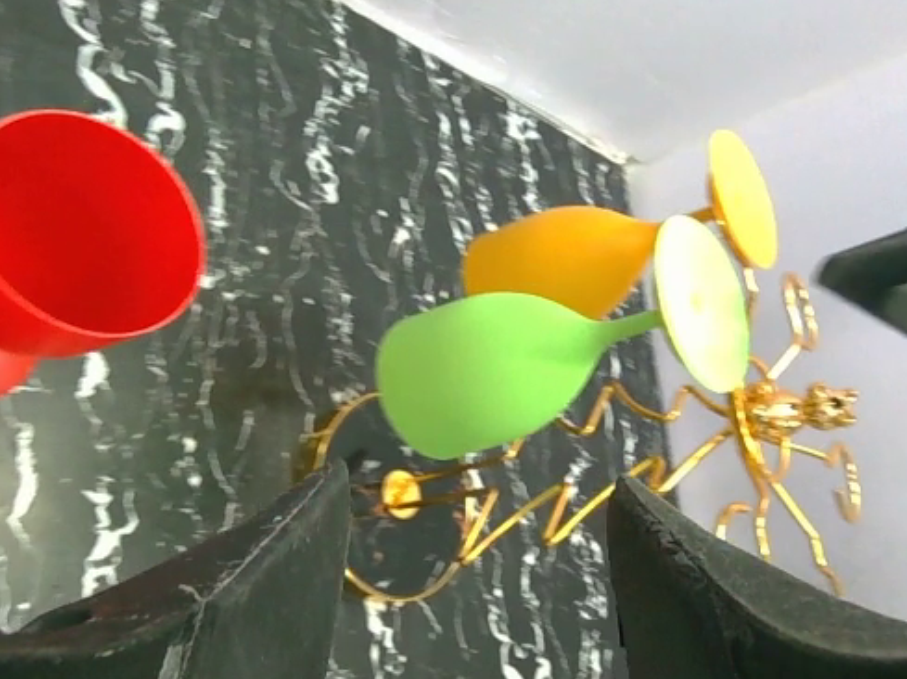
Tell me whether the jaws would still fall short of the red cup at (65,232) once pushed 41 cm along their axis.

No

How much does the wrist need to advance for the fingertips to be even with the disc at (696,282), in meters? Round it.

0.14 m

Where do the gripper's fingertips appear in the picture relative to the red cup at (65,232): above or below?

Below

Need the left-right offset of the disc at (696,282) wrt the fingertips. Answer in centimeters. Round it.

Right: 9 cm

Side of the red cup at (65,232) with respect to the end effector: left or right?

Left

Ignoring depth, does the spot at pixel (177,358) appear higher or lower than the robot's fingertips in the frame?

Higher

